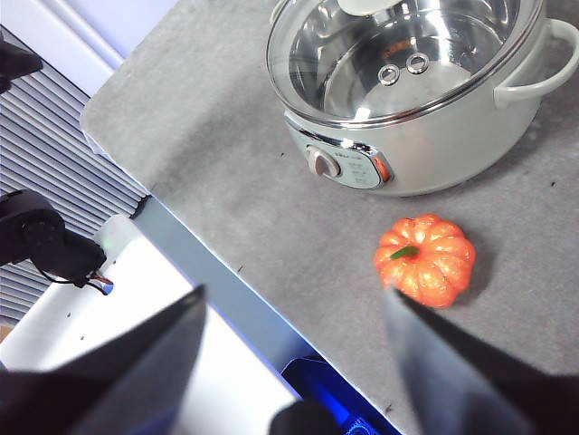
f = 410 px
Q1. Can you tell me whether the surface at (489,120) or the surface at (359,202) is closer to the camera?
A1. The surface at (489,120) is closest.

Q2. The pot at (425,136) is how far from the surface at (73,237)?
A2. About 44.5 centimetres.

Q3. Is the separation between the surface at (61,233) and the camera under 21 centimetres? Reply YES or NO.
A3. NO

